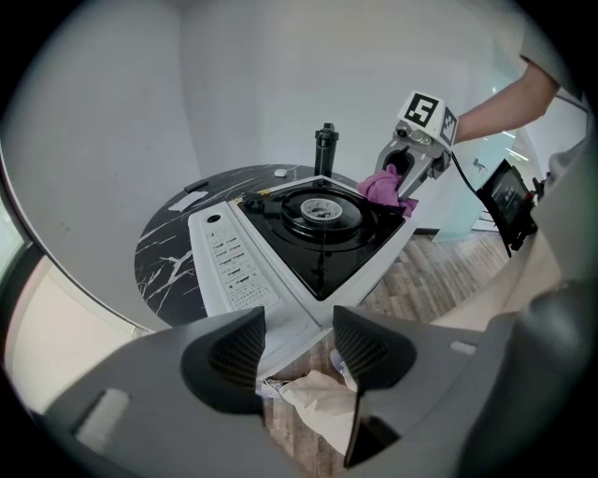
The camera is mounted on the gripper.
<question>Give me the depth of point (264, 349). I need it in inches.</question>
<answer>3.4 in</answer>
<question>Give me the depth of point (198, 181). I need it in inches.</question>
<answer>21.4 in</answer>
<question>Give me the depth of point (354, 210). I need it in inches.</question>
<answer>8.9 in</answer>
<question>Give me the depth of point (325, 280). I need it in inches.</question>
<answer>5.1 in</answer>
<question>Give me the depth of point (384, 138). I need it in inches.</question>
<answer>31.2 in</answer>
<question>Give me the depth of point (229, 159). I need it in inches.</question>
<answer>35.2 in</answer>
